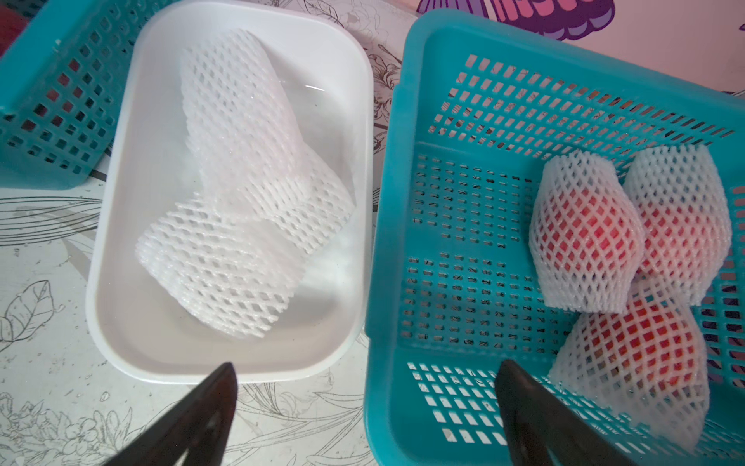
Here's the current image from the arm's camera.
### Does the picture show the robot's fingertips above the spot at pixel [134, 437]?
Yes

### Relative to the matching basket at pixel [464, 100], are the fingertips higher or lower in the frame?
Lower

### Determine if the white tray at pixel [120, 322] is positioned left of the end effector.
Yes

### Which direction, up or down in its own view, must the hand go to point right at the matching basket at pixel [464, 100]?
up

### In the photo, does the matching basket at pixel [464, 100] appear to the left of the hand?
No

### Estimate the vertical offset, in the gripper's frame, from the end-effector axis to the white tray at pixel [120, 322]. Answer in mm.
28 down

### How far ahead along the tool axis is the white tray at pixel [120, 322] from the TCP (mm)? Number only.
52

